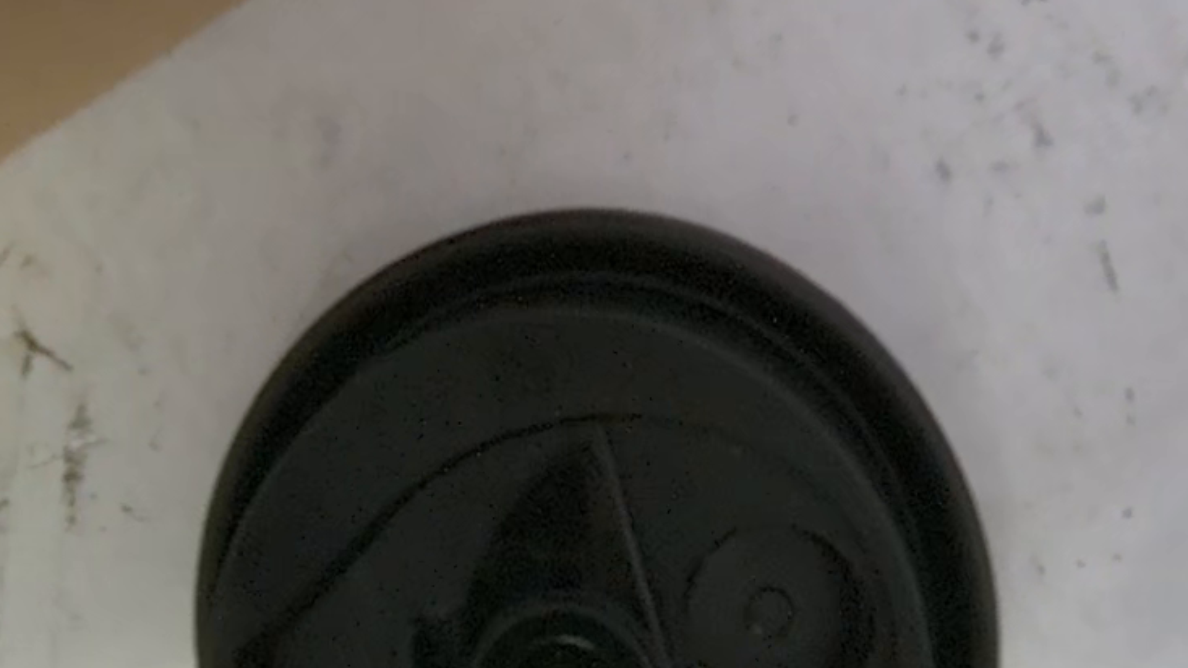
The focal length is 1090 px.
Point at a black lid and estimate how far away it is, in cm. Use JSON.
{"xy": [605, 639], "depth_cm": 10.9}
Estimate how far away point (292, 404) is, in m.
0.119
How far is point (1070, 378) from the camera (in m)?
0.119
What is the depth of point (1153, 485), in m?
0.119
